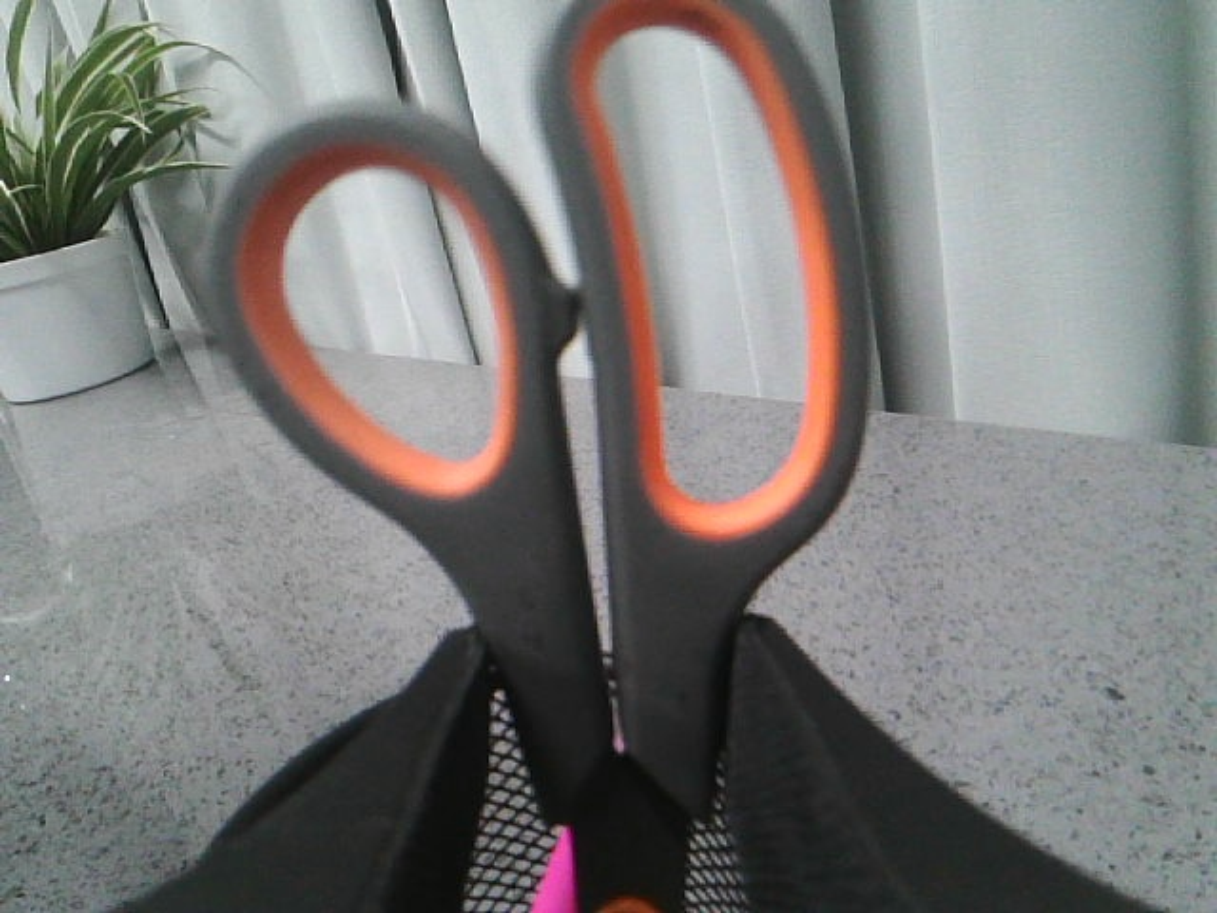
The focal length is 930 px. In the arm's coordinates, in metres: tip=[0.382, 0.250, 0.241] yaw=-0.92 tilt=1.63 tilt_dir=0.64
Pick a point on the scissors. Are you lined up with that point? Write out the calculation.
Scissors: pixel (628, 784)
Where the gripper would land if it went straight down: (621, 689)
Error right in the image ≈ -0.001 m
Error up in the image ≈ -0.008 m
Image right, in the arm's axes = (cos(yaw), sin(yaw)) = (cos(-0.92), sin(-0.92)) = (0.606, -0.796)
Image up, in the arm's axes = (-sin(yaw), cos(yaw)) = (0.796, 0.606)
Move = error right × image right + error up × image up = -0.001 × (0.606, -0.796) + (-0.008) × (0.796, 0.606) = (-0.007, -0.004) m
New position = tip + move = (0.382, 0.250) + (-0.007, -0.004) = (0.375, 0.246) m
Distance to move = √((-0.007)² + (-0.004)²) = 0.008 m
Lined up (within 0.02 m)? 0.008 < 0.02, so yes
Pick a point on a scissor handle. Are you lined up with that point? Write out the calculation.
Scissor handle: pixel (691, 560)
Where the gripper would land if it went straight down: (621, 689)
Error right in the image ≈ 0.012 m
Error up in the image ≈ -0.009 m, after correcting for the viewing angle (in raw pixels, the point is above the landing spot)
Image right, in the arm's axes = (cos(yaw), sin(yaw)) = (cos(-0.92), sin(-0.92)) = (0.606, -0.796)
Image up, in the arm's axes = (-sin(yaw), cos(yaw)) = (0.796, 0.606)
Move = error right × image right + error up × image up = 0.012 × (0.606, -0.796) + (-0.009) × (0.796, 0.606) = (0.000, -0.015) m
New position = tip + move = (0.382, 0.250) + (0.000, -0.015) = (0.382, 0.235) m
Distance to move = √(0.000² + (-0.015)²) = 0.015 m
Lined up (within 0.02 m)? 0.015 < 0.02, so yes
